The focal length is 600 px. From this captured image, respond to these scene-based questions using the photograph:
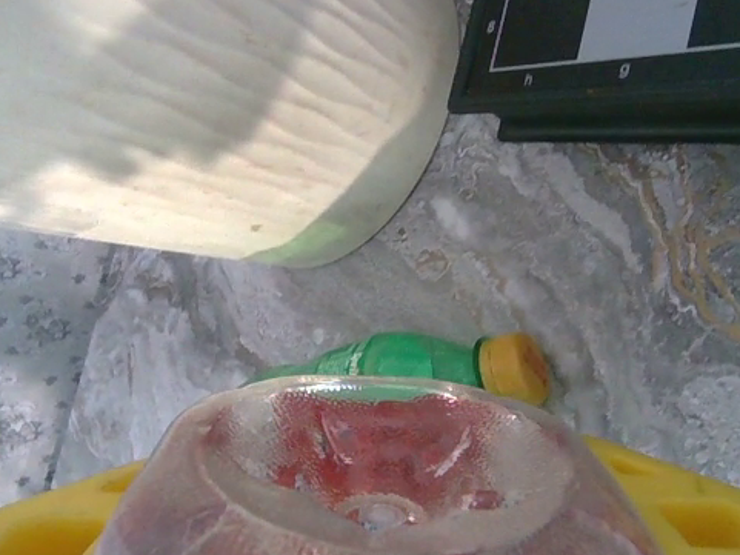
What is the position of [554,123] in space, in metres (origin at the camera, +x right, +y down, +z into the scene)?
(0.081, -0.068, 0.262)

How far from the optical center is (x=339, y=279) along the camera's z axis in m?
0.362

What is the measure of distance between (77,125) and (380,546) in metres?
0.199

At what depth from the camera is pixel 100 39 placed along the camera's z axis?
0.639 ft

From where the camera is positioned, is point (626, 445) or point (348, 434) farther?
point (626, 445)

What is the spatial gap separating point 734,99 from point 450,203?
148 millimetres

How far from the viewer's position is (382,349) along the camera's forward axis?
0.259 meters

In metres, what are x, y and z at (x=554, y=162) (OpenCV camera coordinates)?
(0.083, -0.052, 0.270)

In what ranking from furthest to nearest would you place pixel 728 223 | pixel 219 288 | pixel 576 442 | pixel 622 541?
pixel 219 288, pixel 728 223, pixel 576 442, pixel 622 541

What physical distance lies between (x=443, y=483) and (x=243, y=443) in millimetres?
29

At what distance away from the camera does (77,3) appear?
0.184 meters

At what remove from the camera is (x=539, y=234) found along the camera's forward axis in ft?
0.884

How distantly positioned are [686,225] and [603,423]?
0.269 feet

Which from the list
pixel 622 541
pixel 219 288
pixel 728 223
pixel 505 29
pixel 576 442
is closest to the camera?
pixel 622 541

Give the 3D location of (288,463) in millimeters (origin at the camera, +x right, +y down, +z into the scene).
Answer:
(-12, 27, 90)

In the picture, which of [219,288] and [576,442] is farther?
[219,288]

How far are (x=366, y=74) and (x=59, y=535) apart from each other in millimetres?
240

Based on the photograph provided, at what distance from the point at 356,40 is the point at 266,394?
0.214 meters

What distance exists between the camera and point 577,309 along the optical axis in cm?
25.0

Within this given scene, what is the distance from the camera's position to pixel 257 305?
16.52 inches

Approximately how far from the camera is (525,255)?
27.3cm

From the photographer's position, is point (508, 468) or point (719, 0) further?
point (719, 0)

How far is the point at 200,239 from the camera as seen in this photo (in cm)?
30.1
